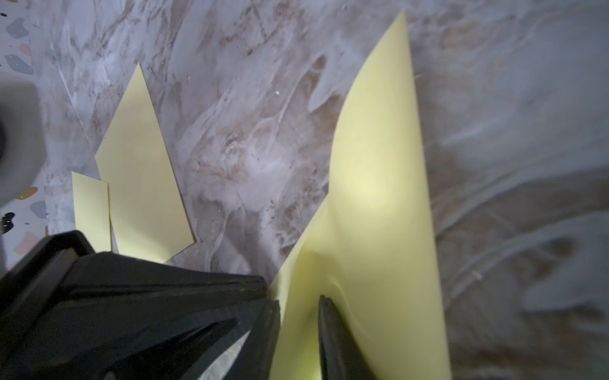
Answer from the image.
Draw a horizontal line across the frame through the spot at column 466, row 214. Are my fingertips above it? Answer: No.
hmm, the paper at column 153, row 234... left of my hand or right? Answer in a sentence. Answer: I'm going with left.
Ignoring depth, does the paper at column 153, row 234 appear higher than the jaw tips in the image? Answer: Yes.
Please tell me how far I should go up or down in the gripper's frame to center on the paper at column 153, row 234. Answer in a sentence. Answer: You'd move 26 mm down.
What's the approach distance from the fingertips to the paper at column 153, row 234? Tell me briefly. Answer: 83 mm more.
